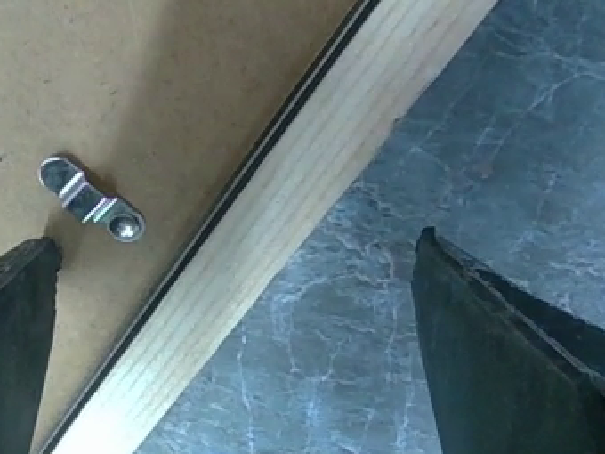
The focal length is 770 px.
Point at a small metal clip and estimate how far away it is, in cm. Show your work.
Pixel: (91, 203)
Endpoints: (42, 163), (138, 237)
Size in the image = √((138 - 42)² + (237 - 163)²) = 121 px
Real size ≈ 2.3 cm
Depth = focal length × real size / size in the image = 770 × 2.3 / 121 = 14.6 cm
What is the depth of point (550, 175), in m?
0.148
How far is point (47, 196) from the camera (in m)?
0.150
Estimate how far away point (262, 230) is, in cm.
13.5
